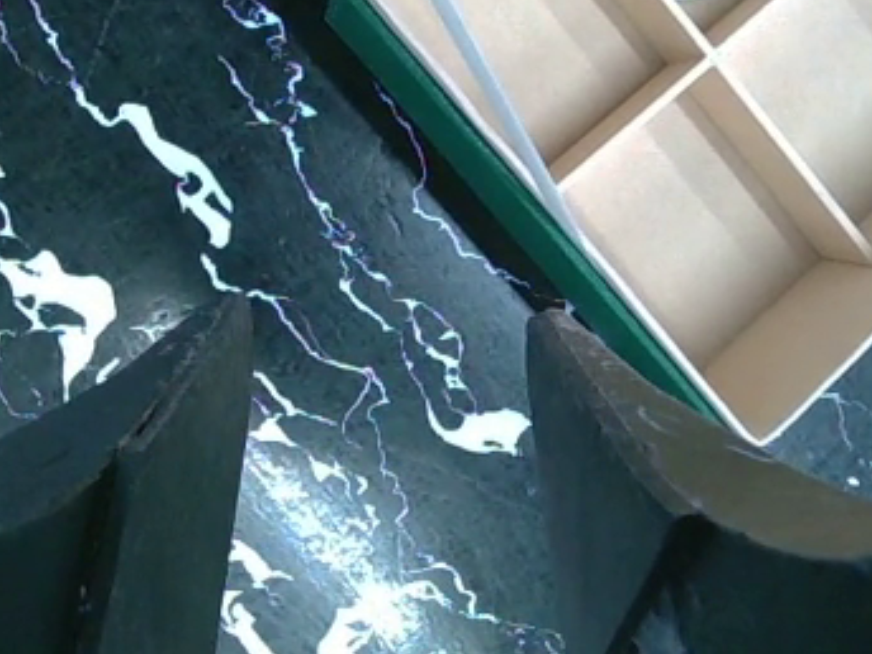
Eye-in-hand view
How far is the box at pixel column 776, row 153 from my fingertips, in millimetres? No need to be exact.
189
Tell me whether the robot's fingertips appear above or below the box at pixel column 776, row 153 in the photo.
below
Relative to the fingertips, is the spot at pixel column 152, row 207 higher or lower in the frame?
higher
